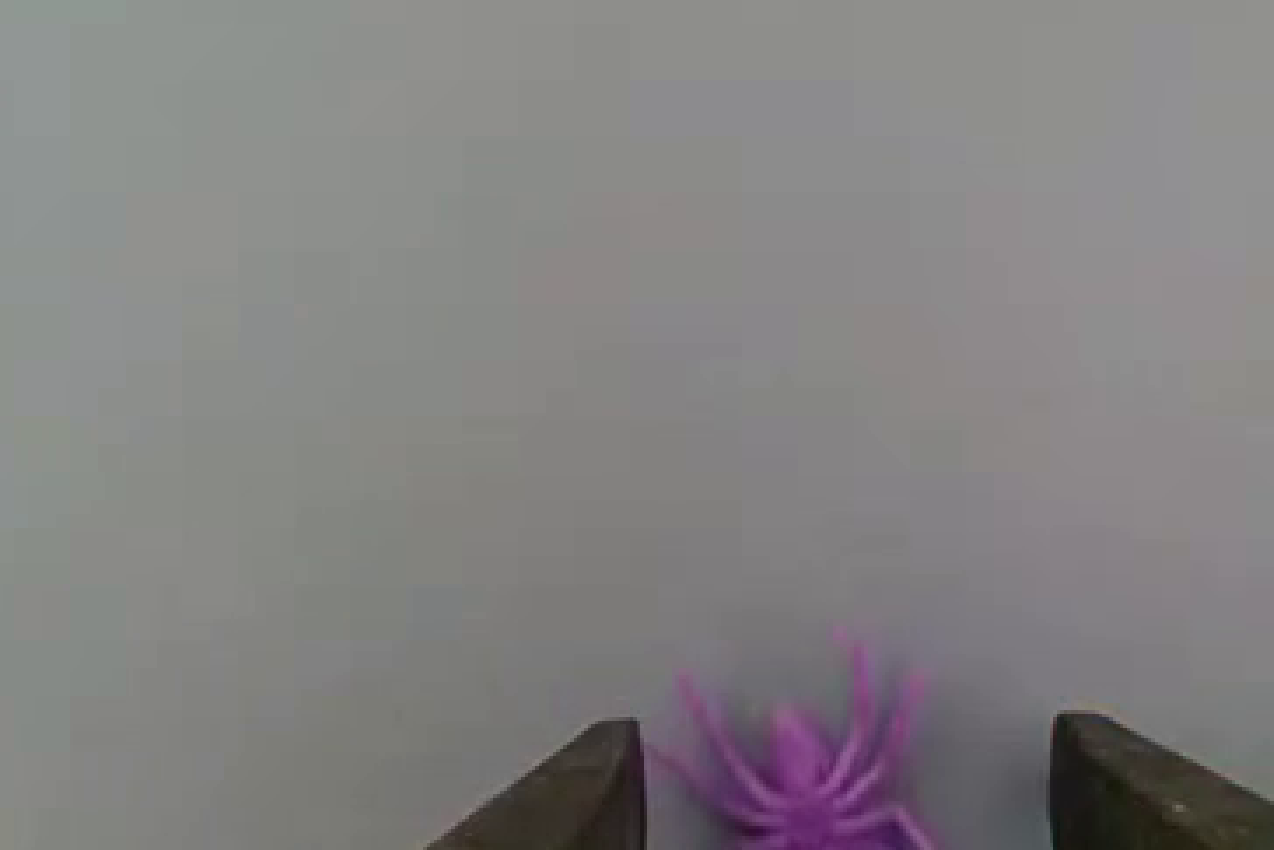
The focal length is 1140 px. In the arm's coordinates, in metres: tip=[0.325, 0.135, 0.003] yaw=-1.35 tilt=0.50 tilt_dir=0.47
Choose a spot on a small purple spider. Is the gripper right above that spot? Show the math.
Small purple spider: pixel (824, 823)
Going straight down, the gripper lands at: (850, 788)
Offset right in the image: about -0.003 m
Offset up in the image: about -0.003 m
Image right, in the arm's axes = (cos(yaw), sin(yaw)) = (cos(-1.35), sin(-1.35)) = (0.219, -0.976)
Image up, in the arm's axes = (-sin(yaw), cos(yaw)) = (0.976, 0.219)
Move = offset right * image right + offset up * image up = -0.003 * (0.219, -0.976) + (-0.003) * (0.976, 0.219) = (-0.004, 0.002) m
Target = tip + move = (0.325, 0.135) + (-0.004, 0.002) = (0.321, 0.137) m
Length of the move = sqrt((-0.004)^2 + 0.002^2) = 0.004 m
Lined up (within 0.02 m)? 0.004 < 0.02, so yes
